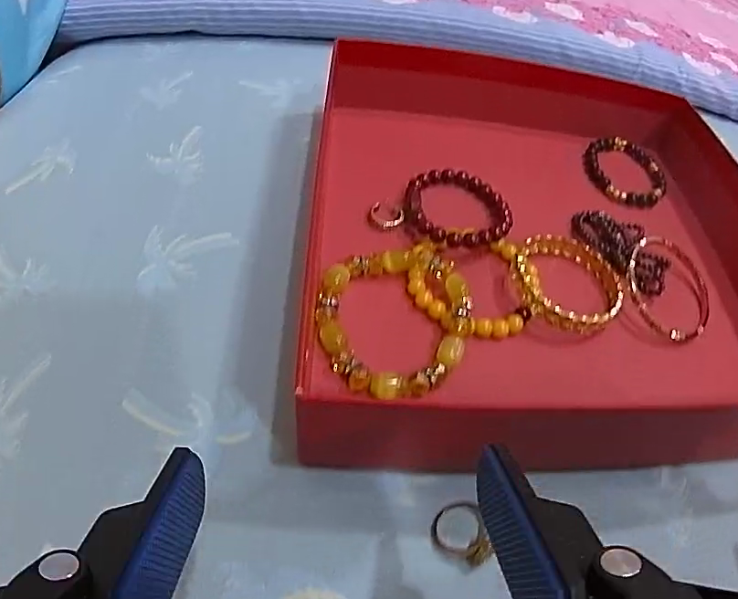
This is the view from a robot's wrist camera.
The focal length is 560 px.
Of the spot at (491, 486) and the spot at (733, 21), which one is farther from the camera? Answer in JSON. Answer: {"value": "spot at (733, 21)"}
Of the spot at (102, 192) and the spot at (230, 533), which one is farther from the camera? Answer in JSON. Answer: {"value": "spot at (102, 192)"}
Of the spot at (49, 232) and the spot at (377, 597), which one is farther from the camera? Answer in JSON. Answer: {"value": "spot at (49, 232)"}
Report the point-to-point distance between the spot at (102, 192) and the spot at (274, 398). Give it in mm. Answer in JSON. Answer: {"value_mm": 158}
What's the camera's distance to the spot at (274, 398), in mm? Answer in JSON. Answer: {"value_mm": 205}
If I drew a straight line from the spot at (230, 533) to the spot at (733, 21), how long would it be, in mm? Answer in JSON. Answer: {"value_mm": 870}
